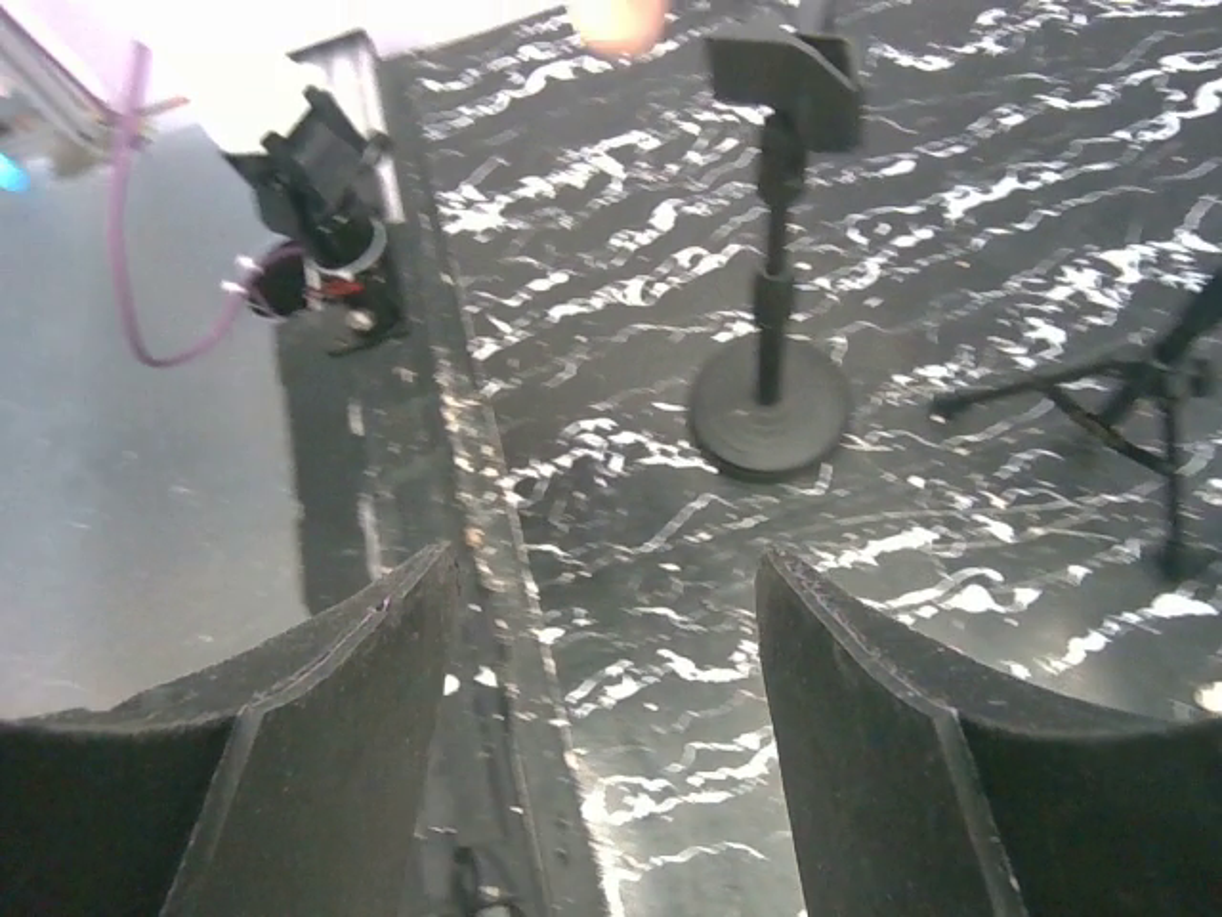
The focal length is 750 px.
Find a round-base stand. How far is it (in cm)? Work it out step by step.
Location: (760, 444)
Edge pixels: (692, 397), (847, 424)
Apparent span = sqrt((847 - 692)^2 + (424 - 397)^2) = 157 px
Physical span ≈ 10.4 cm
Distance = focal length * physical span / apparent span = 750 * 10.4 / 157 = 49.7 cm
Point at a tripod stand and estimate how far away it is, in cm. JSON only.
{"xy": [1159, 373], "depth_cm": 38.2}
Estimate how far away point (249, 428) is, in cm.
58.1
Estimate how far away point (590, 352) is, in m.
0.560
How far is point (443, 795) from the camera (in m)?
0.441
